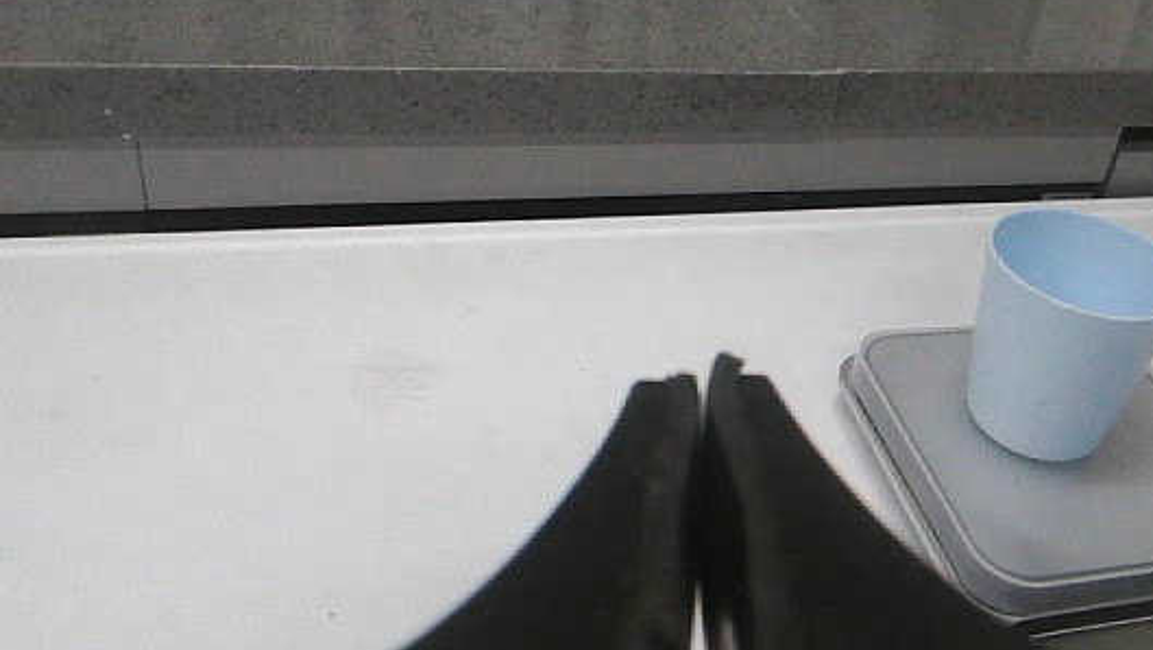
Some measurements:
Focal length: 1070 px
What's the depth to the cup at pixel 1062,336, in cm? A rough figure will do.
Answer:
The cup at pixel 1062,336 sits about 40 cm away.
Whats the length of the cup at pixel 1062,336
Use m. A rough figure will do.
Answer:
It's 0.10 m long.
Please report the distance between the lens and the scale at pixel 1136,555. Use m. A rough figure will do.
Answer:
Somewhere near 0.40 m.
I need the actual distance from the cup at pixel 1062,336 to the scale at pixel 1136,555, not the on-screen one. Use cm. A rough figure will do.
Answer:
Roughly 9 cm in a straight line.
